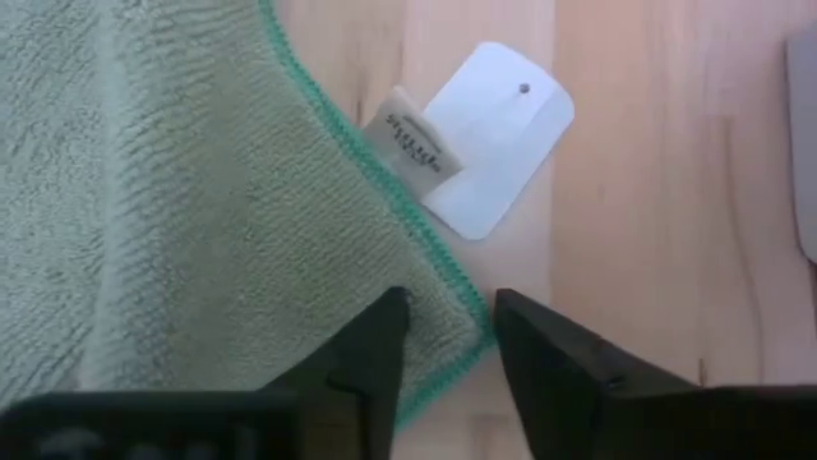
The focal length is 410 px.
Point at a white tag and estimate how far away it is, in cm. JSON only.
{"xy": [412, 152], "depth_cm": 10.3}
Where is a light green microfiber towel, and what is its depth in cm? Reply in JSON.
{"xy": [211, 225], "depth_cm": 10.0}
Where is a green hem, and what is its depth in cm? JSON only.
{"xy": [447, 376], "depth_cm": 10.3}
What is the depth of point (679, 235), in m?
0.104
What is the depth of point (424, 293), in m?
0.102
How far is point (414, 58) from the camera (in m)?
0.103
